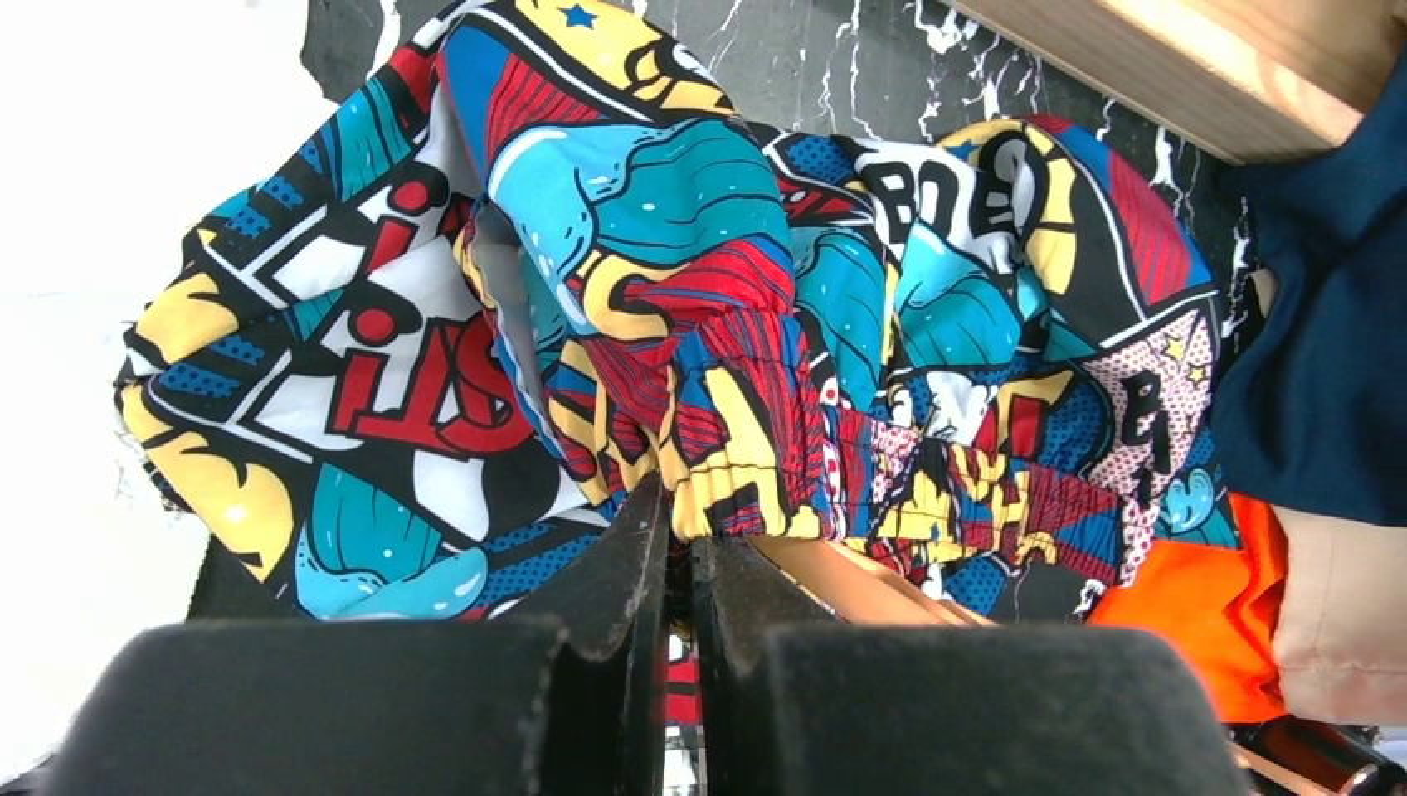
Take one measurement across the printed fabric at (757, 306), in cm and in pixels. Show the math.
True size ≈ 37.3 cm
Edges: (146, 311), (1214, 303)
Size in pixels = √((1214 - 146)² + (311 - 303)²) = 1068 px
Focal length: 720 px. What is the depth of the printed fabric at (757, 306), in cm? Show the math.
Distance = focal length × true size / size in pixels = 720 × 37.3 / 1068 = 25.1 cm
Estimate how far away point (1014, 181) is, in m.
0.282
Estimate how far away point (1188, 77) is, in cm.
29.6
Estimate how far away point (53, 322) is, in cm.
22.6
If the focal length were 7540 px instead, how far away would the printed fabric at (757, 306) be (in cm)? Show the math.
Distance = focal length × true size / size in pixels = 7540 × 37.3 / 1068 = 263.3 cm
